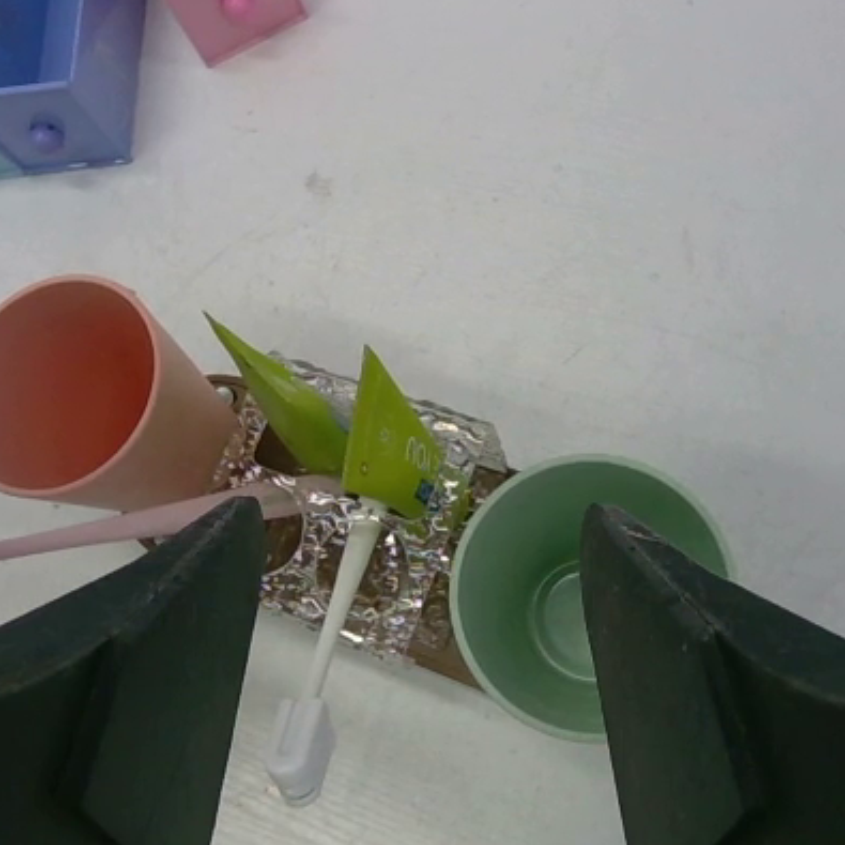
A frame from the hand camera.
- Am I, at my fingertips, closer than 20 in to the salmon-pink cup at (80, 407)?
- yes
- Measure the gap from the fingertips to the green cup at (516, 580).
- 8.3 in
